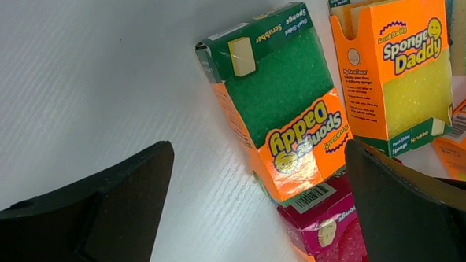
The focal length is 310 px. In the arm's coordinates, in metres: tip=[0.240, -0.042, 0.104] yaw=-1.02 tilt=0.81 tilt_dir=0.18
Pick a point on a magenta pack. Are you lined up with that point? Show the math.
Magenta pack: pixel (320, 220)
Where the gripper would land if lowered vertically: (216, 120)
Error right in the picture ≈ 0.069 m
Error up in the picture ≈ -0.074 m
Picture right, in the arm's axes = (cos(yaw), sin(yaw)) = (cos(-1.02), sin(-1.02)) = (0.523, -0.852)
Picture up, in the arm's axes = (-sin(yaw), cos(yaw)) = (0.852, 0.523)
Move = error right * picture right + error up * picture up = 0.069 * (0.523, -0.852) + (-0.074) * (0.852, 0.523) = (-0.027, -0.097) m
Target = tip + move = (0.240, -0.042) + (-0.027, -0.097) = (0.213, -0.139) m
Length of the move = sqrt((-0.027)^2 + (-0.097)^2) = 0.101 m
Lined up (within 0.02 m)? 0.101 >= 0.02, so no
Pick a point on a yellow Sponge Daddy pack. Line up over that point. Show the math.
Yellow Sponge Daddy pack: pixel (390, 39)
Where the gripper would land if lowered vertically: (216, 120)
Error right in the picture ≈ 0.115 m
Error up in the picture ≈ 0.060 m
Picture right, in the arm's axes = (cos(yaw), sin(yaw)) = (cos(-1.02), sin(-1.02)) = (0.523, -0.852)
Picture up, in the arm's axes = (-sin(yaw), cos(yaw)) = (0.852, 0.523)
Move = error right * picture right + error up * picture up = 0.115 * (0.523, -0.852) + 0.060 * (0.852, 0.523) = (0.111, -0.067) m
Target = tip + move = (0.240, -0.042) + (0.111, -0.067) = (0.351, -0.109) m
Length of the move = sqrt(0.111^2 + (-0.067)^2) = 0.130 m
Already lined up (within 0.02 m)? 0.130 >= 0.02, so no
